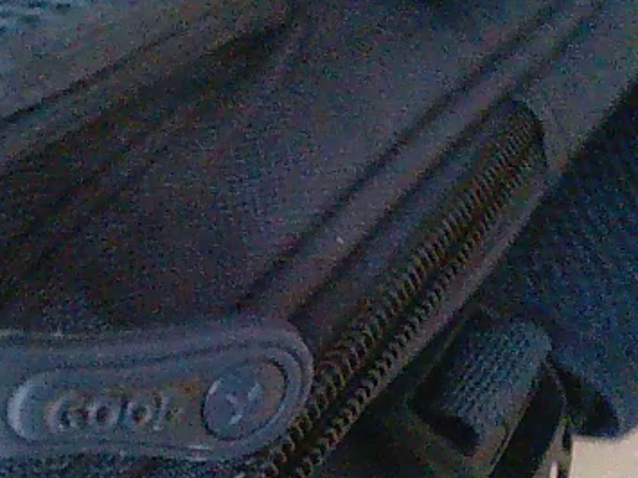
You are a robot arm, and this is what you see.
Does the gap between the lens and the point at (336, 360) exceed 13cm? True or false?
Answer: False.
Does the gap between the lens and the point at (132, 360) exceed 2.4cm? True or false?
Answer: True.
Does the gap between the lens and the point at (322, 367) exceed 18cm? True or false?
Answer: False.
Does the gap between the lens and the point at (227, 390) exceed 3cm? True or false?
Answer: True.
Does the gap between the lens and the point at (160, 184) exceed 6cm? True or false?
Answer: True.
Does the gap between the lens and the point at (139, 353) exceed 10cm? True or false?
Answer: False.
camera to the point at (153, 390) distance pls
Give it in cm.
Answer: 6.1cm.
